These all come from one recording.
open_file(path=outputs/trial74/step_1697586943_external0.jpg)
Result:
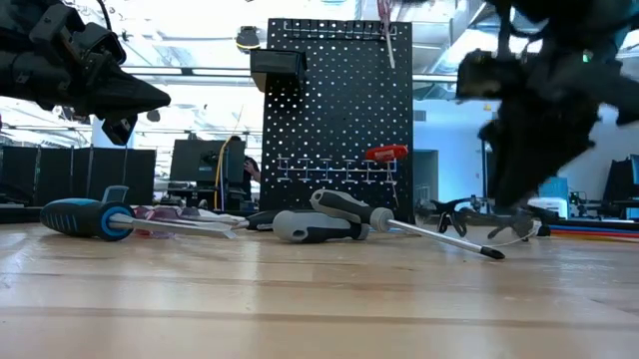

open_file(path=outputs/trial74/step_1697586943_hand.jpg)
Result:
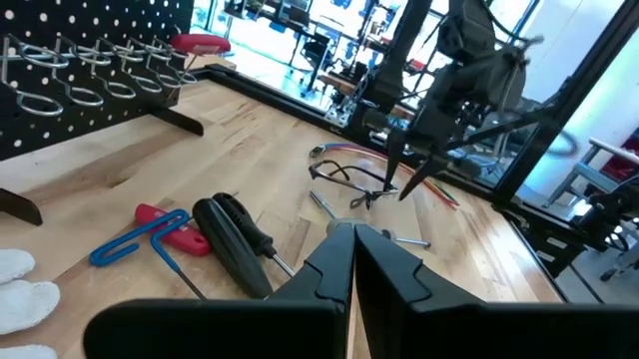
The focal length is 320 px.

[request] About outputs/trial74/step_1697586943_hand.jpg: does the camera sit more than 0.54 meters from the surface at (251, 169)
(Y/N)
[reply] N
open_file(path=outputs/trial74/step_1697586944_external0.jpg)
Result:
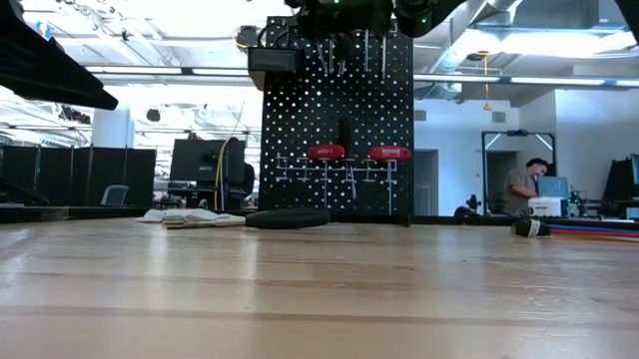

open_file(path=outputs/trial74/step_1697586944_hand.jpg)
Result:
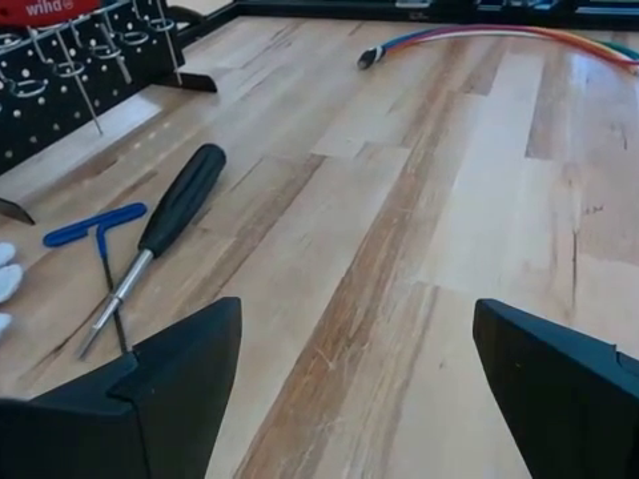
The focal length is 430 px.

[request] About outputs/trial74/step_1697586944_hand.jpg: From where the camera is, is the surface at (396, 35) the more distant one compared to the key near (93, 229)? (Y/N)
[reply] Y
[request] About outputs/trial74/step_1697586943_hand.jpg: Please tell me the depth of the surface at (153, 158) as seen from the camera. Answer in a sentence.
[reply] The depth is 0.343 meters.
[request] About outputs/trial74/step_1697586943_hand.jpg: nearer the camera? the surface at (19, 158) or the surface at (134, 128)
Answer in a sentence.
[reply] It looks like the surface at (19, 158) is nearer.
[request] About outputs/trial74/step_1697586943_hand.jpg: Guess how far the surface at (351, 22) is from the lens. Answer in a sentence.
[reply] The depth is 3.183 meters.
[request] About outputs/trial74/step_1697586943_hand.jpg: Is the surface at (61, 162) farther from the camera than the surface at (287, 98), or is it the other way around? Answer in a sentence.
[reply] That's the surface at (287, 98).
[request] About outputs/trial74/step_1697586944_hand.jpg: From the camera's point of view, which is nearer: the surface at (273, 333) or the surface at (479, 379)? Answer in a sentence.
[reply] The nearer one is the surface at (479, 379).
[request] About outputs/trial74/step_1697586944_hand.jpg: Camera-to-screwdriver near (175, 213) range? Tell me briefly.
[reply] Roughly 0.316 meters.
